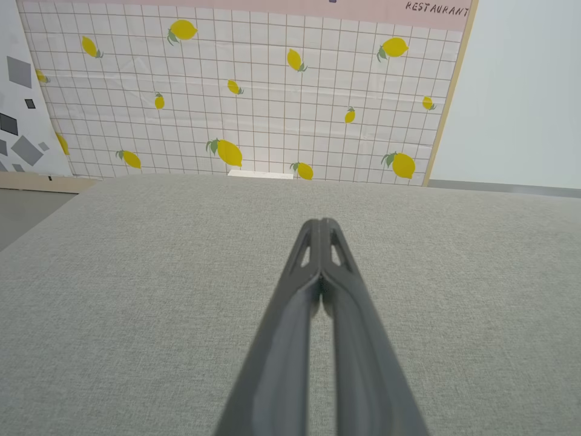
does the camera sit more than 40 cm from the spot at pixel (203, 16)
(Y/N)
Y

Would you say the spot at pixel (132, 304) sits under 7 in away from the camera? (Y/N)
N

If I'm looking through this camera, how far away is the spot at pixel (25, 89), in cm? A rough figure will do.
91 cm

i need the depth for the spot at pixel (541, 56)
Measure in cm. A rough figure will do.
88 cm

